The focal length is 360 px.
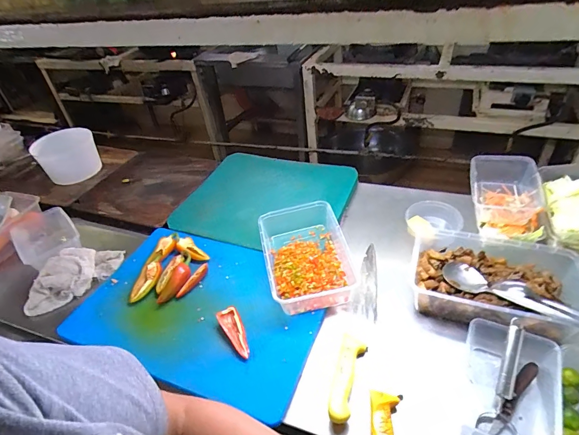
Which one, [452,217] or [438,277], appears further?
[452,217]

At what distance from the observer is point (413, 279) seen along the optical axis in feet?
1.997

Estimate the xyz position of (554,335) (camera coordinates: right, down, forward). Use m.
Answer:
(0.403, 0.178, 0.550)

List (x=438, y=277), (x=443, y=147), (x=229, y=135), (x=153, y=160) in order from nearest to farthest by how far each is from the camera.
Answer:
(x=438, y=277)
(x=153, y=160)
(x=443, y=147)
(x=229, y=135)

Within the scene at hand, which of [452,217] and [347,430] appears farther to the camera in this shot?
[452,217]

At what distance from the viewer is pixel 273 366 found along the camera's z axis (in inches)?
22.59

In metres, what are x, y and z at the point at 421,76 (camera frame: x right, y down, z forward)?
(0.639, -0.685, 1.759)

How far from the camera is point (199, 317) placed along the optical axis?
2.138ft

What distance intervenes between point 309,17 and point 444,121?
1701mm

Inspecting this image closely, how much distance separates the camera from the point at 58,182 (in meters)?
1.064

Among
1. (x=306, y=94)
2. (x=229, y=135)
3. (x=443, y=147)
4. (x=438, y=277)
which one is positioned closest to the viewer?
(x=438, y=277)

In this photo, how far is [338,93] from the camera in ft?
7.176

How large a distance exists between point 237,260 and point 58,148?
0.666 meters

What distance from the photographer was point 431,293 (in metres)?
0.588

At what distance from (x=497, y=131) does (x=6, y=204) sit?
1.994m

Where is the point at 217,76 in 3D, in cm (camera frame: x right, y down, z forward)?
(-44.0, -86.6, 222.4)

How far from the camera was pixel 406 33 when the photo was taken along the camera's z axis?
0.949 feet

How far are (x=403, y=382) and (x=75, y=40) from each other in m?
0.625

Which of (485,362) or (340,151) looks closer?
(485,362)

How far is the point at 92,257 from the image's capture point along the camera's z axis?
76.3cm

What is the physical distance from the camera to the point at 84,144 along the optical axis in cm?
102.8

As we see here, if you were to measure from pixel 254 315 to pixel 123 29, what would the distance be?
0.473 m

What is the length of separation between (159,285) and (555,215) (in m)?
0.770
